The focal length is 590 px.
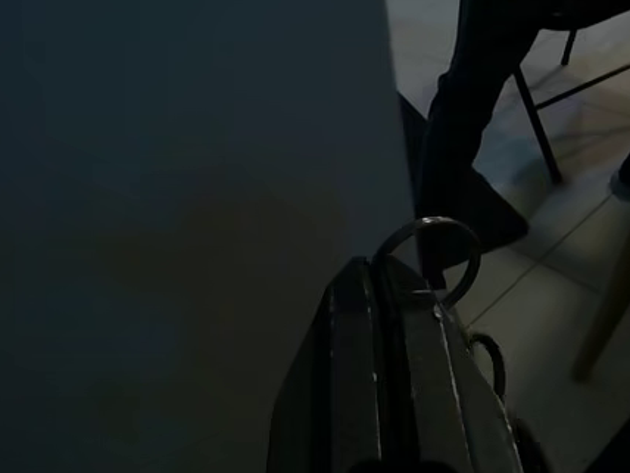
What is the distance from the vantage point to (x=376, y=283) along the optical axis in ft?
0.317

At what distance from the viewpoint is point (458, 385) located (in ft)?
0.247

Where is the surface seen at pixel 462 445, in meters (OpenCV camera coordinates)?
(0.017, 0.024, 0.068)

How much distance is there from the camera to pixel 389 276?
9.8 centimetres

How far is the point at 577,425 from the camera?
89.6 centimetres

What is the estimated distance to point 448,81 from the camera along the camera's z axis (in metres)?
1.055

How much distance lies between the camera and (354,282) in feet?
0.316

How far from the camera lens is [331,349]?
0.081 m

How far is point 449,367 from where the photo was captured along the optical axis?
0.254 feet

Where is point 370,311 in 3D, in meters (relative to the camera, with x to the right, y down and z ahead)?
(0.008, 0.011, 0.086)

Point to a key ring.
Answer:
[430, 251]
